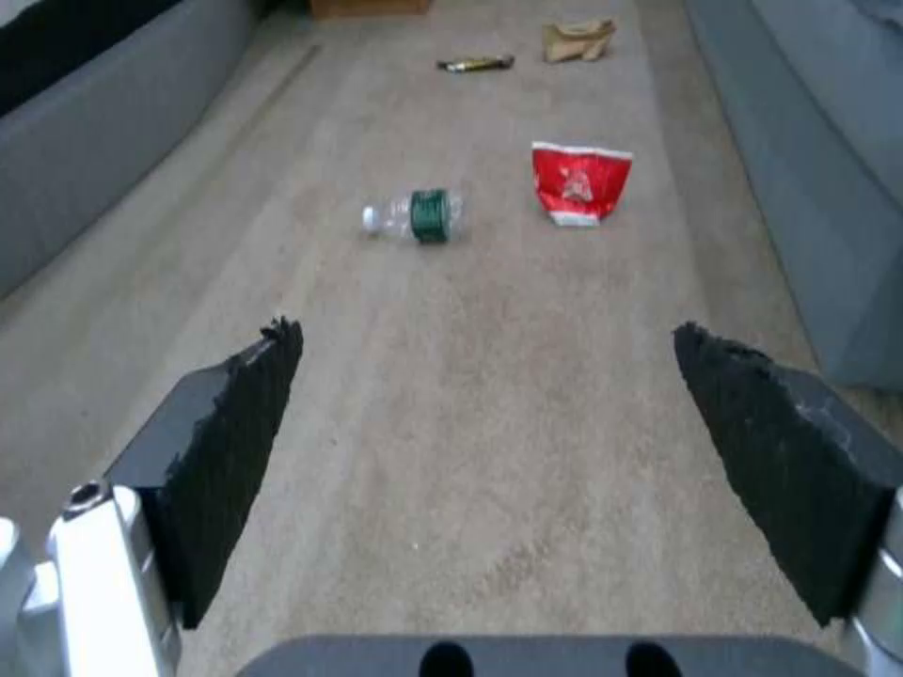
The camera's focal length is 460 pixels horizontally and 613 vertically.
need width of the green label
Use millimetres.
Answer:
Roughly 61 millimetres
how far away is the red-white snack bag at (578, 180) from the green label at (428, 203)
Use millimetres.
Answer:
Roughly 246 millimetres
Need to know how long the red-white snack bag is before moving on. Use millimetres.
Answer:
Roughly 140 millimetres
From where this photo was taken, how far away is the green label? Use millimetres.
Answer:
Roughly 738 millimetres
